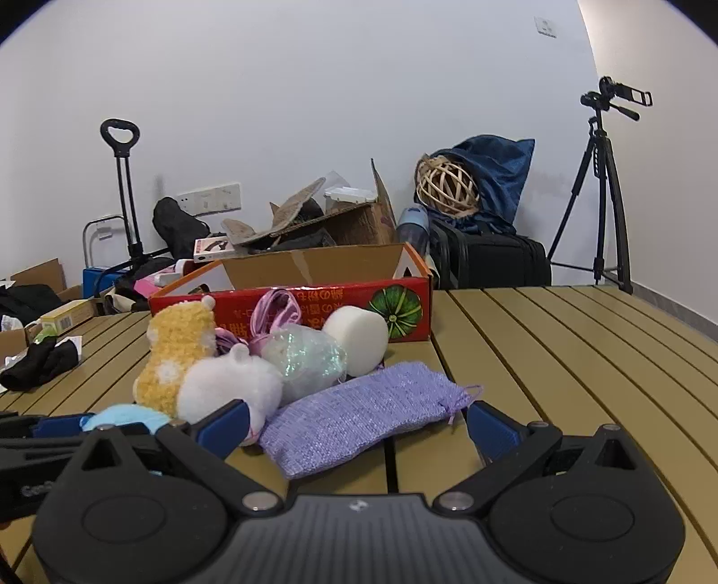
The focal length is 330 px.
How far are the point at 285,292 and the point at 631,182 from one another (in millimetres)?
1407

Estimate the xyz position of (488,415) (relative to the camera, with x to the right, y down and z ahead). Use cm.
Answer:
(4.6, 3.3, 11.1)

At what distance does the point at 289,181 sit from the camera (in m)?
1.016

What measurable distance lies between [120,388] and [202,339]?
0.528 feet

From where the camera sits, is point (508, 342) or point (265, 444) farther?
point (508, 342)

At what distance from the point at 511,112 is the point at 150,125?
1.318m

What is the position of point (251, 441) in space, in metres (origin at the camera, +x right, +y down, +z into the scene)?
(-0.069, 0.075, 0.196)

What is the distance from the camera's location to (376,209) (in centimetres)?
69.0

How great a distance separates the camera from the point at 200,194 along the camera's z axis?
1.017m

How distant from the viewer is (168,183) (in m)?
0.997

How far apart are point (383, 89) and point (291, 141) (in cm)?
35.1

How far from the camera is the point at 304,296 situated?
0.335 metres

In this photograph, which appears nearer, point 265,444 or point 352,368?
point 265,444

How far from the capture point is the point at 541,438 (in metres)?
0.077

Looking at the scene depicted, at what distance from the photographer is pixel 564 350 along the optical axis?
30.7 centimetres

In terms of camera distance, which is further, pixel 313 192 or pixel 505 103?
pixel 505 103

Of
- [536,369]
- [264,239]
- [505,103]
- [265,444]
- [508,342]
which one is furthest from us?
[505,103]

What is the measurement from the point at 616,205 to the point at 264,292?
92.6 centimetres

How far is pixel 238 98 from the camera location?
896 mm

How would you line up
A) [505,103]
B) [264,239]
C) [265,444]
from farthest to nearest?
1. [505,103]
2. [264,239]
3. [265,444]

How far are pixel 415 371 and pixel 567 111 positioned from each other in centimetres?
127.8

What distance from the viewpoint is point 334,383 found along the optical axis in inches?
9.87

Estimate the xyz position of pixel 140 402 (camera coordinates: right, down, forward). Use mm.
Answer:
(-160, 57, 201)
